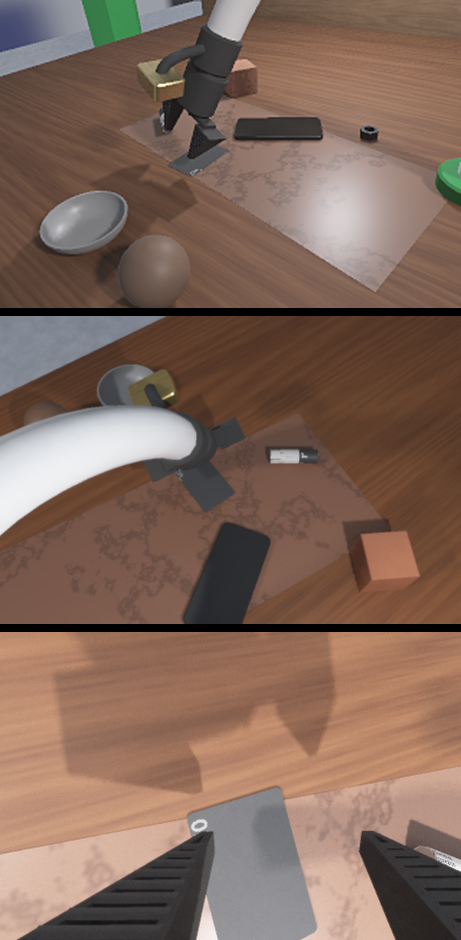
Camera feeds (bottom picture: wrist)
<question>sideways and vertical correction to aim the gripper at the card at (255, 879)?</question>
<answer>1.5 centimeters to the left / 3.8 centimeters down</answer>
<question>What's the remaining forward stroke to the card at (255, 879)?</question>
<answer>1.7 centimeters</answer>
